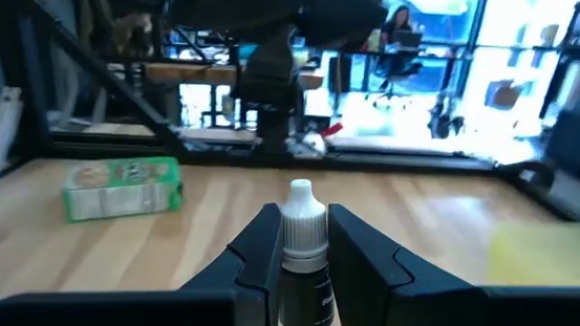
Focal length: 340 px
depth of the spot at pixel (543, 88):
351 centimeters
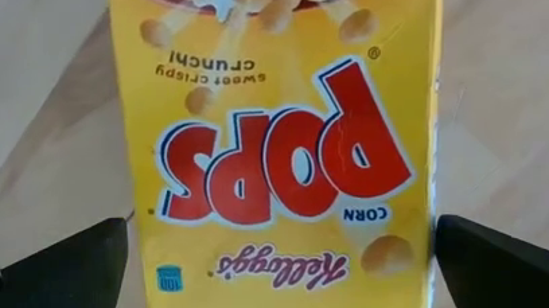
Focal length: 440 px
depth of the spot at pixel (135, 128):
10 centimeters
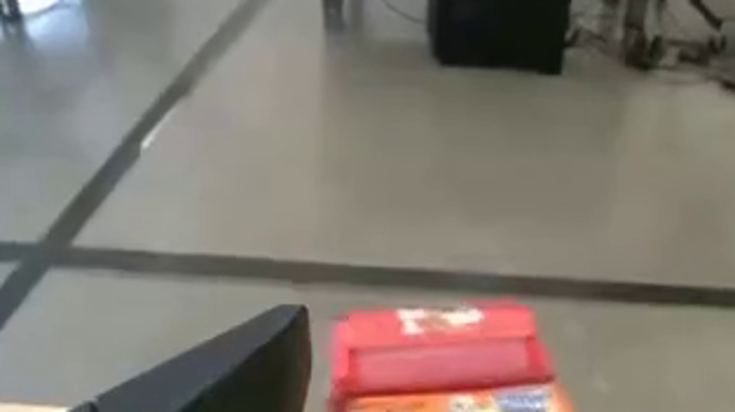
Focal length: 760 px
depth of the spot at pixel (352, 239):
189 centimeters
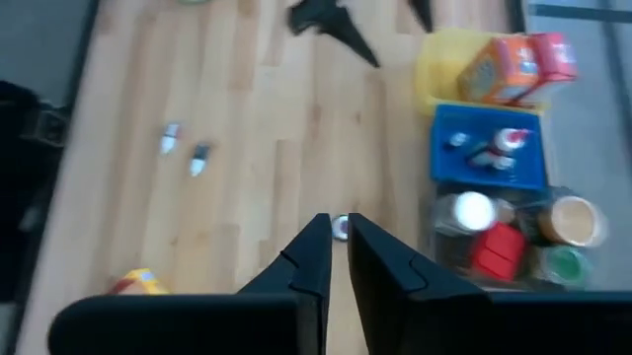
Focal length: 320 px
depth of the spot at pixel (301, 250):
8 centimeters
